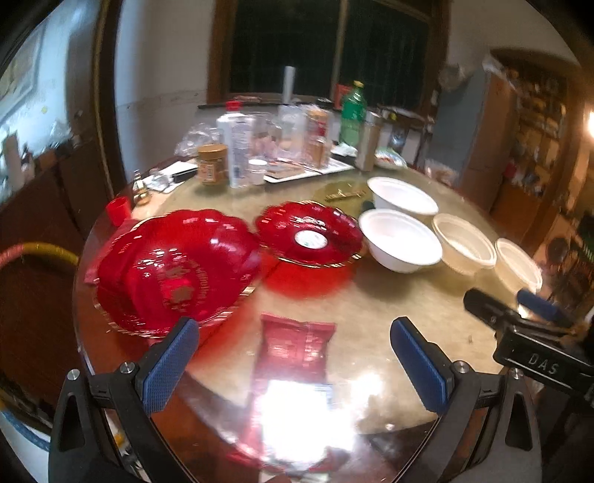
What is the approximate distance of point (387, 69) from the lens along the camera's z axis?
53.16 inches

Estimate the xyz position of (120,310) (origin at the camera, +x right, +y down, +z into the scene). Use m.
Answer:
(-0.186, 0.063, 0.188)

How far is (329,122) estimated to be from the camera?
21.63 inches

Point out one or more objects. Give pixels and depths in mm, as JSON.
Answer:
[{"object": "large red plate", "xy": [175, 268], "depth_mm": 261}, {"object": "red packet", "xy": [297, 344], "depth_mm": 217}]

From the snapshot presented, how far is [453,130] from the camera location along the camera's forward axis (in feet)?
4.074

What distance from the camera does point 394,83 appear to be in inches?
56.65

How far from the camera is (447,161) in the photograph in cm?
136.3

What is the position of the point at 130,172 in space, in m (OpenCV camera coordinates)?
(-1.347, -0.652, 1.444)

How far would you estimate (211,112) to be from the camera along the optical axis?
131.9 centimetres

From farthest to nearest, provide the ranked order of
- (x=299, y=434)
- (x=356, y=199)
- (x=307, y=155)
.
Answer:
1. (x=307, y=155)
2. (x=356, y=199)
3. (x=299, y=434)

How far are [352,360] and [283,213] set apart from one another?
0.765 feet

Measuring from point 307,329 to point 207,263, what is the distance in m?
0.145

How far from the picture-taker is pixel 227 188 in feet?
1.660

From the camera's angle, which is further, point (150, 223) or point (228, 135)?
point (228, 135)

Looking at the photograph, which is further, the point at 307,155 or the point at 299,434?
the point at 307,155

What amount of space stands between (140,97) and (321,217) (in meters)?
1.752

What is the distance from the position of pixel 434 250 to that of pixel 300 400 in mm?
271

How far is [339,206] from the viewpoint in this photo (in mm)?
453
